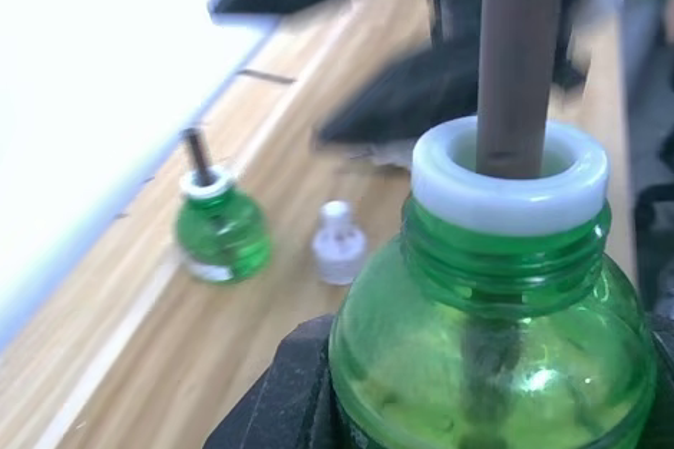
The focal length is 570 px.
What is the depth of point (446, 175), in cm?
6.0
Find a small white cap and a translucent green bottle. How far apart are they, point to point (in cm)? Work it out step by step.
Small white cap: at (339, 238), depth ≈ 27.4 cm
Translucent green bottle: at (488, 402), depth ≈ 6.3 cm
Difference across the image ≈ 5.9 cm
Depth difference = 27.4 - 6.3 = 21.1 cm
Straight-line distance = √(difference across the image² + depth difference²) = √(5.9² + 21.1²) = 21.9 cm
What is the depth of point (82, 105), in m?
0.294
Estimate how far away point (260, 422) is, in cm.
6.5
